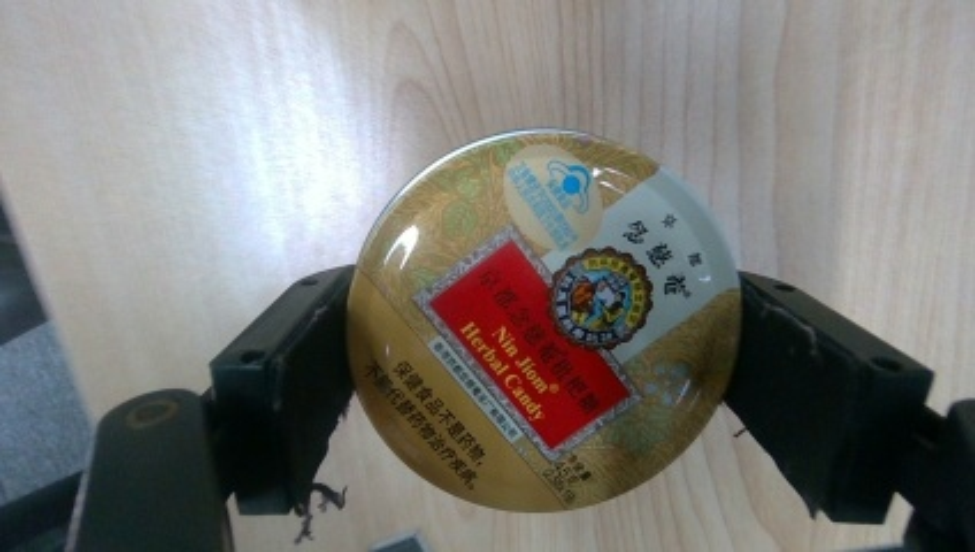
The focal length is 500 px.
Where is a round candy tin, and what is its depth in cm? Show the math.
Position in the image: (546, 313)
Edge pixels: (350, 320), (739, 320)
Size in the image = 739 − 350 = 389 px
Physical size ≈ 6.7 cm
Distance = focal length × physical size / size in the image = 500 × 6.7 / 389 = 8.6 cm
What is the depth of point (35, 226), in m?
0.152
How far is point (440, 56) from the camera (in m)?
0.146
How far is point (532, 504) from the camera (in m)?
0.091
